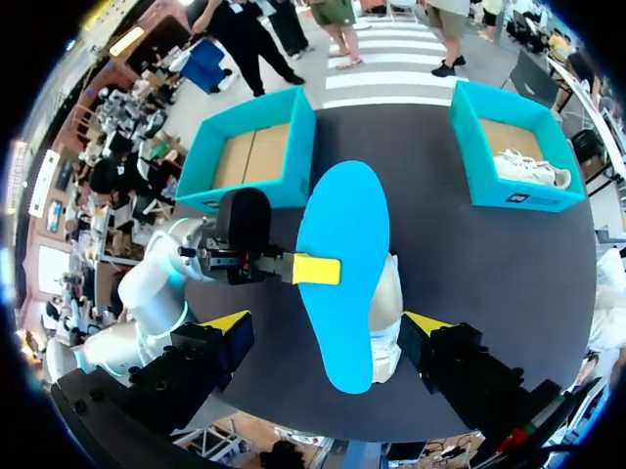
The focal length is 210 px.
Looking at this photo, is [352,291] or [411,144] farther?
[411,144]

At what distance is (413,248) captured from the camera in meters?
0.42

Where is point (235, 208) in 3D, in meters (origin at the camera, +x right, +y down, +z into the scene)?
(-0.099, -0.035, 0.206)

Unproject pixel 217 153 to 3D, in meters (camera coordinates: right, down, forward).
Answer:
(-0.387, -0.307, 0.611)

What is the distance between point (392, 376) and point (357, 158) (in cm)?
54.0

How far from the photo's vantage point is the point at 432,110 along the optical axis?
464 mm

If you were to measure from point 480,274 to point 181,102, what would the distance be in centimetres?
456.0

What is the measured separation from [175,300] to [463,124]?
2.301ft

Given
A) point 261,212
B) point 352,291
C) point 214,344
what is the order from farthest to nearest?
point 261,212 → point 352,291 → point 214,344

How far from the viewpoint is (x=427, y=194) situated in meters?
0.43

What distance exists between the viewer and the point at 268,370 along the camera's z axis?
17.95 inches

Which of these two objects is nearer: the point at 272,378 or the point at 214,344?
the point at 214,344

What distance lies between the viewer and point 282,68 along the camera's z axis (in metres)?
1.49

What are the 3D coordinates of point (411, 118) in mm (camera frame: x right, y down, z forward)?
(240, -347, 477)

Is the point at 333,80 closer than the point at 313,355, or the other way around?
the point at 313,355

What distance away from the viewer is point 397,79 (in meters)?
1.40

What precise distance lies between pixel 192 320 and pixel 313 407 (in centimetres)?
38.3

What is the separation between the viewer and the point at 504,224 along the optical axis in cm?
36.9

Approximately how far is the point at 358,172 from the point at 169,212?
6.641 feet

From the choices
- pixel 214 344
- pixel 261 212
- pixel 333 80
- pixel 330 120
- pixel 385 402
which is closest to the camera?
pixel 214 344

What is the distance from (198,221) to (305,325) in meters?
0.33

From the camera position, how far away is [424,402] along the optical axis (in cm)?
34.3

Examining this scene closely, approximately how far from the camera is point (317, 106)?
60.17 inches
